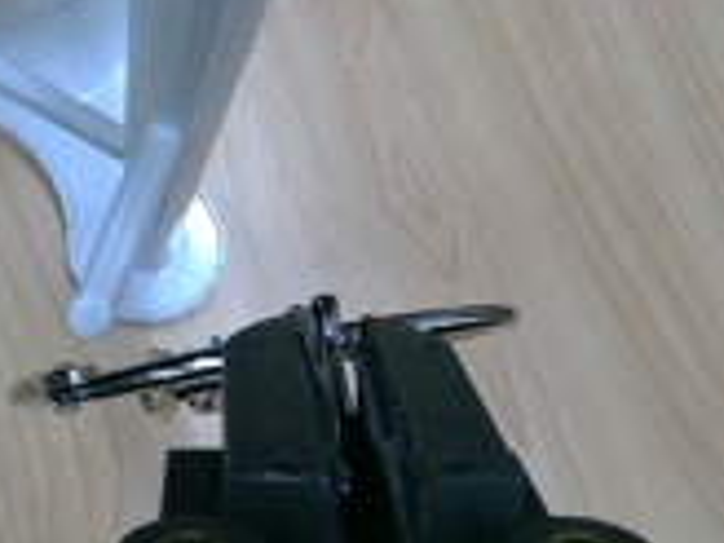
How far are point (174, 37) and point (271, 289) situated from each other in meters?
0.243

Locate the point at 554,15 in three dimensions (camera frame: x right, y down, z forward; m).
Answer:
(0.078, -0.106, 0.419)

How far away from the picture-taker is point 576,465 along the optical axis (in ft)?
1.285

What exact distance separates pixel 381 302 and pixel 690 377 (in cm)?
13.4

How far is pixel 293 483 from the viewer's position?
77 millimetres

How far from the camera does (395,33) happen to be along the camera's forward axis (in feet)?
1.309

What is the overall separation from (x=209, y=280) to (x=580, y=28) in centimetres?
19.2

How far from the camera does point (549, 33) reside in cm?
41.7

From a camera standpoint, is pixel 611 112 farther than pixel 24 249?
Yes

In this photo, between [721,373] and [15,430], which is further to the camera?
[721,373]

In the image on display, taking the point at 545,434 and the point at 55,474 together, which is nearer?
the point at 55,474

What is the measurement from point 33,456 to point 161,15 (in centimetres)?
25.3

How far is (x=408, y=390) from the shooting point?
0.091 meters

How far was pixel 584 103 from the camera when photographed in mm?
416

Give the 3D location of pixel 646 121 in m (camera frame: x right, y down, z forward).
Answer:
(0.117, -0.062, 0.422)

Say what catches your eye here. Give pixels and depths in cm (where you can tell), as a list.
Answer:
- post (196, 24): 12.5 cm
- metal key ring (456, 320)

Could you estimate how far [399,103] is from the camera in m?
0.395

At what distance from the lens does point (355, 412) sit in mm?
102
